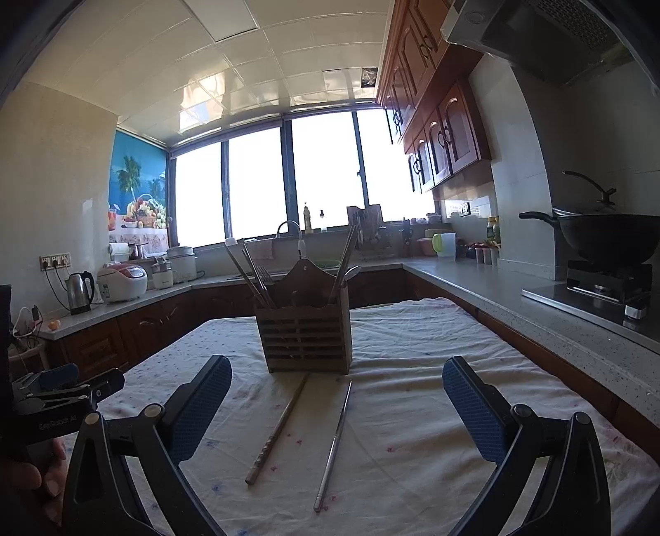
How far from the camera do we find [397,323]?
59.7 centimetres

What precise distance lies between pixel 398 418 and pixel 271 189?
2.317 metres

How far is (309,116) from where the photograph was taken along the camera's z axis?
6.757 ft

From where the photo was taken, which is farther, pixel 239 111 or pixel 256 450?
pixel 239 111

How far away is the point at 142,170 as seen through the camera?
1.725 m

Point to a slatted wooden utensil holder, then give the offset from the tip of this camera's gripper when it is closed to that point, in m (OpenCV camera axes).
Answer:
[305, 334], offset (-0.048, 0.045, 0.266)

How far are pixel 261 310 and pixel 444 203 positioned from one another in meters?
2.085

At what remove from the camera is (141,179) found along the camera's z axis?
1.728 metres

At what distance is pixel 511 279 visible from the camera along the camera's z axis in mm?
665

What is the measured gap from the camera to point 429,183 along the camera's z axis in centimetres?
153.1

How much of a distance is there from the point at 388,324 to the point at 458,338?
0.188m

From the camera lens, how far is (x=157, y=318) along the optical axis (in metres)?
1.217

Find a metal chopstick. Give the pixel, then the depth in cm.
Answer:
[334,441], 23.5 cm

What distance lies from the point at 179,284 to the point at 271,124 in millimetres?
1701

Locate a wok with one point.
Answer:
[606,235]

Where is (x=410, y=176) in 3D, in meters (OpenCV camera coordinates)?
(0.626, -0.886, 1.923)

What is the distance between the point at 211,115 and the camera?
5.947 feet

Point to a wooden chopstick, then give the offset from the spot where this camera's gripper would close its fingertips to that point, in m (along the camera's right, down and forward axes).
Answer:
(281, 425), offset (-0.067, 0.135, 0.139)

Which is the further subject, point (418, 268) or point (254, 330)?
point (418, 268)

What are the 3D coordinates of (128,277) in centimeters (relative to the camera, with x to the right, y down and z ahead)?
(-114.7, -3.0, 106.1)
